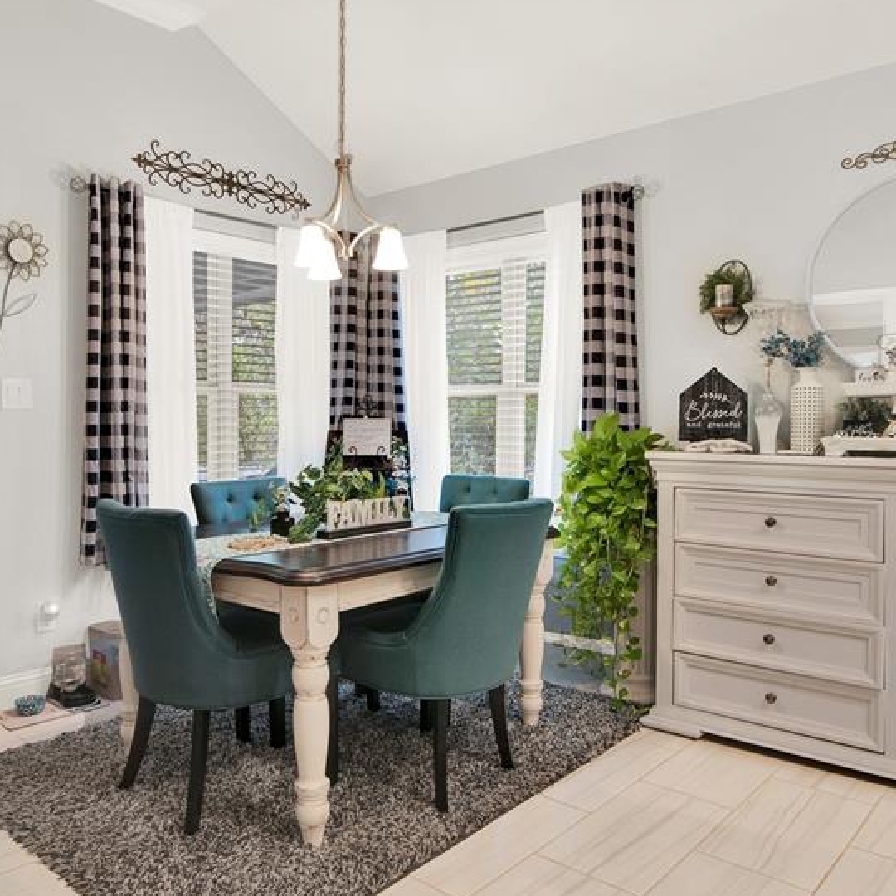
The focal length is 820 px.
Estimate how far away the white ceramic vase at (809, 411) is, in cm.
312.7
